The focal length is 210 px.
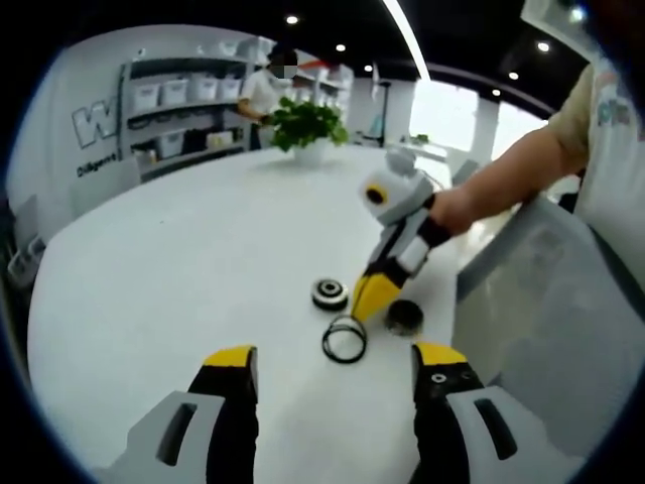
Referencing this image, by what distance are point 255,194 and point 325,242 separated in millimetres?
299

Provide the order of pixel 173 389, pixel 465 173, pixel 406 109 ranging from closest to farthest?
pixel 173 389 < pixel 465 173 < pixel 406 109

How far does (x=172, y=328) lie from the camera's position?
18.7cm

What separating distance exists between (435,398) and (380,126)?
2271 millimetres

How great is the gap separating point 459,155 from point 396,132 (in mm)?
1574

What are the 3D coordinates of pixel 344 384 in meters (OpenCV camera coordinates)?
(0.013, 0.125, 0.166)

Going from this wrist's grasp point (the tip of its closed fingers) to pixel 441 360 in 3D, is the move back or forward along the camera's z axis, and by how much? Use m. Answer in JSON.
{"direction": "back", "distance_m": 0.035}

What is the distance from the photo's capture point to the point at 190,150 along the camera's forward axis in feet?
5.88

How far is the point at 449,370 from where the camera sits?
0.07 metres

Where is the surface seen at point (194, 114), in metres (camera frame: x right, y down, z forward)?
(-1.636, -1.598, 1.814)

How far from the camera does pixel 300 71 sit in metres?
2.52

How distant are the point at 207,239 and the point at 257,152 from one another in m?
1.02

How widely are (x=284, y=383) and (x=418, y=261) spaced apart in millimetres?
170

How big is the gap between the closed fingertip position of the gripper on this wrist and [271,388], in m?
0.10

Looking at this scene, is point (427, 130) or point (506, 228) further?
point (427, 130)

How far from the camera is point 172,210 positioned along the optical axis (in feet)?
1.47

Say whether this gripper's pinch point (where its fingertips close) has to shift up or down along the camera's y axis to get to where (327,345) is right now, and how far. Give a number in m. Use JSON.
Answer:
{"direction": "down", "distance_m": 0.041}

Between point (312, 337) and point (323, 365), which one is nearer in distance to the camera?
point (323, 365)

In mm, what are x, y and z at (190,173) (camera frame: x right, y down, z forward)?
(-621, -328, 769)

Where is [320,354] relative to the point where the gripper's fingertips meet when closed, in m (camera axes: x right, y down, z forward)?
(-0.012, 0.047, 0.077)

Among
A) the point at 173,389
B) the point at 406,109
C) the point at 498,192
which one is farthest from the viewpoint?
the point at 406,109

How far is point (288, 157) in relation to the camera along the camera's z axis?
102.5 cm

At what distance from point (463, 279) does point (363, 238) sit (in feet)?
0.64

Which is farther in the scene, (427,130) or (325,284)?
(427,130)

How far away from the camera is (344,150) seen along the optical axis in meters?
1.36

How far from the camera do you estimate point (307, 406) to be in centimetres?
14.5

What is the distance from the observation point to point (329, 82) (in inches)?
122.70
